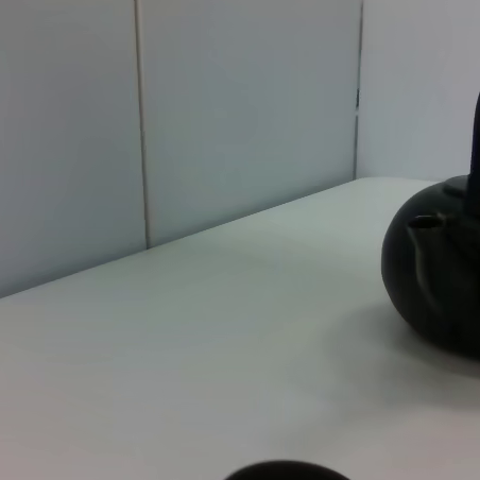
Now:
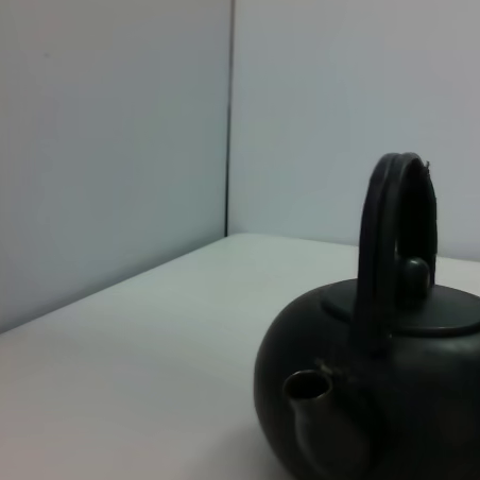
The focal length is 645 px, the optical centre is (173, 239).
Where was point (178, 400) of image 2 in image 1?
[314, 289]
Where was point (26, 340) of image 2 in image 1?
[182, 249]
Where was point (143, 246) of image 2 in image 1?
[278, 183]
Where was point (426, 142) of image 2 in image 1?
out of view
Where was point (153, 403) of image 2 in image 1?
[292, 290]
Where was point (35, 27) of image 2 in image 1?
out of view
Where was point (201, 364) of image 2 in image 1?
[333, 267]
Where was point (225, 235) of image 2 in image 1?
[354, 178]
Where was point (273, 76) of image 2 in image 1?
[405, 24]
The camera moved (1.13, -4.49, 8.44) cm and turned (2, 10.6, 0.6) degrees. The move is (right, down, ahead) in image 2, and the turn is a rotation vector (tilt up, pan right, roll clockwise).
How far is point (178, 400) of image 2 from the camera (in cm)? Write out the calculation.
Match in image 1: (314, 289)
Lens distortion: small
With the camera's turn undone = (314, 289) rotated by (-2, -10.6, -0.6) degrees = (193, 310)
Shift in y = 310 - 400 = -90 px
Pixels from centre = 310 - 239 = 71 px
Depth = (focal length * move down - pixels from centre * move ahead) / shift = (645 * (-4.49) - 71 * 8.44) / (-90) = (-2896.05 - 599.24) / (-90) = -3495.29 / (-90) = 38.8 cm
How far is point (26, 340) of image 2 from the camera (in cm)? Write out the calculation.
Match in image 1: (182, 249)
Lens distortion: small
With the camera's turn undone = (182, 249) rotated by (-2, -10.6, -0.6) degrees = (62, 272)
Shift in y = 272 - 340 = -68 px
Pixels from centre = 272 - 239 = 33 px
Depth = (focal length * move down - pixels from centre * move ahead) / shift = (645 * (-4.49) - 33 * 8.44) / (-68) = (-2896.05 - 278.52) / (-68) = -3174.57 / (-68) = 46.7 cm
